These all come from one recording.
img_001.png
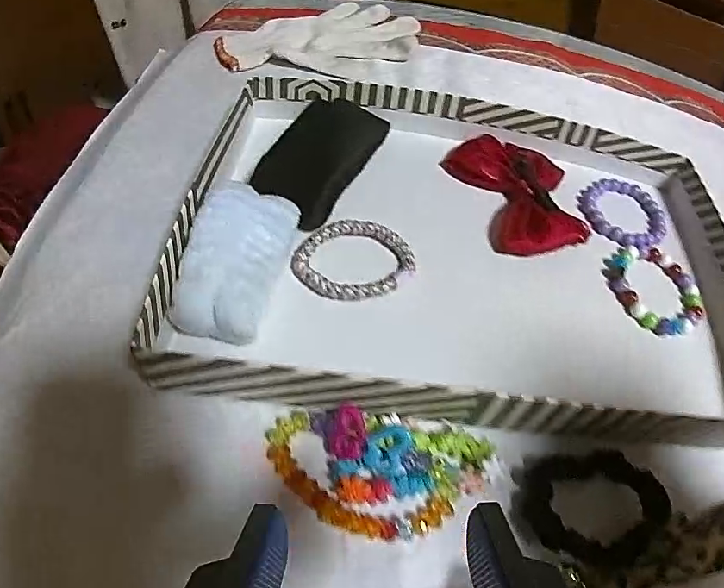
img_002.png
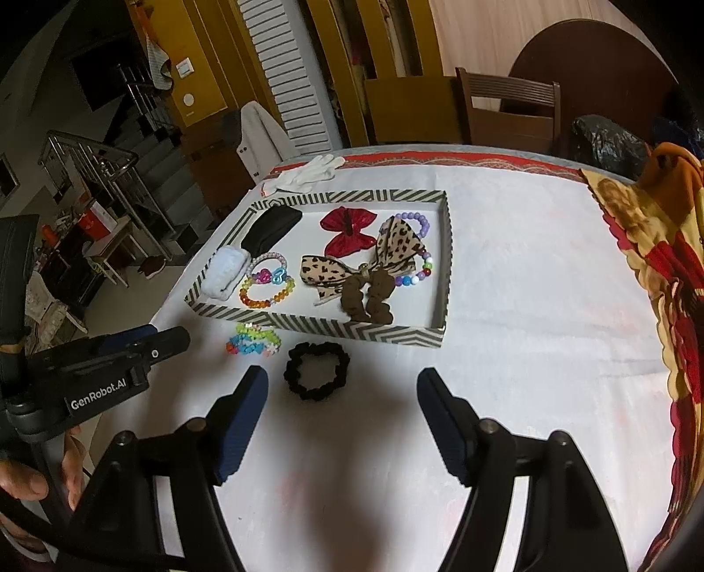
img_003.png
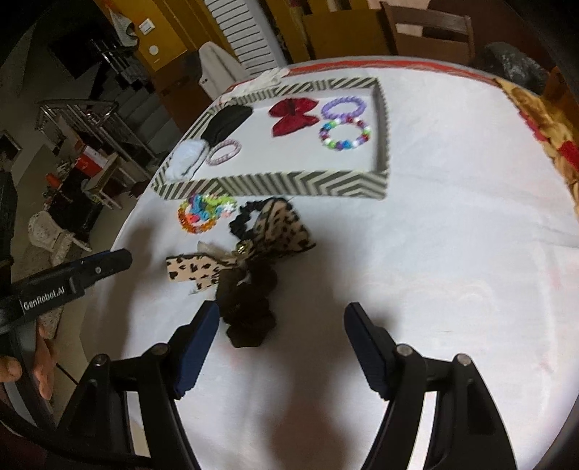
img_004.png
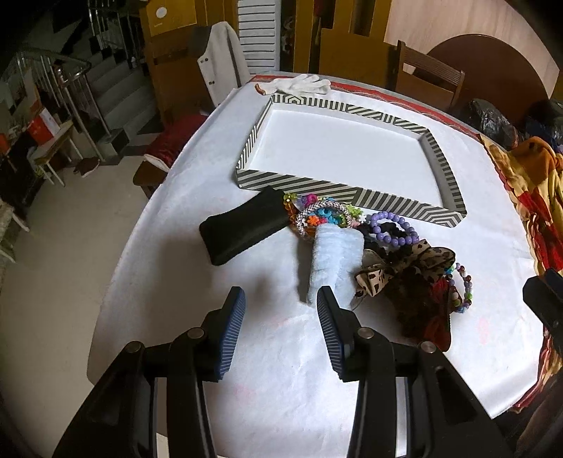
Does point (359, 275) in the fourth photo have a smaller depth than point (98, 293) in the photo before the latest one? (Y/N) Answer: Y
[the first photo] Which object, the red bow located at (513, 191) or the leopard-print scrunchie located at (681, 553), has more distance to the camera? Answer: the red bow
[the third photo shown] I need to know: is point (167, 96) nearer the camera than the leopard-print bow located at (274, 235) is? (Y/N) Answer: N
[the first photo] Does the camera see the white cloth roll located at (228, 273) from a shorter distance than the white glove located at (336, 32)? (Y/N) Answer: Y
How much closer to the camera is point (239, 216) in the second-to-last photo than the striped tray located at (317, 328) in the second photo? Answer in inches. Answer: 1.4 inches
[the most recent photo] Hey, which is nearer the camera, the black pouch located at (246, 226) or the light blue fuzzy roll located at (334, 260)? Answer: the light blue fuzzy roll
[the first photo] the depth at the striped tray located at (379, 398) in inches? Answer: roughly 8.5 inches
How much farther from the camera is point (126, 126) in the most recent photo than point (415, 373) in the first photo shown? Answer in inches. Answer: 49.7 inches
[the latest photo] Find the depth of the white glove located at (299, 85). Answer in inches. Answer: roughly 17.5 inches
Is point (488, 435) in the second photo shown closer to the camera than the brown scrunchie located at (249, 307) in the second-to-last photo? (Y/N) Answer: Y
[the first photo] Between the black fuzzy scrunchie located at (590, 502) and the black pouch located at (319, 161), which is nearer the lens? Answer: the black fuzzy scrunchie
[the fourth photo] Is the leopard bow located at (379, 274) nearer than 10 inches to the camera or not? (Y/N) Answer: Y
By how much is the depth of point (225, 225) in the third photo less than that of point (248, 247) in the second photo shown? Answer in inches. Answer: 5.5 inches
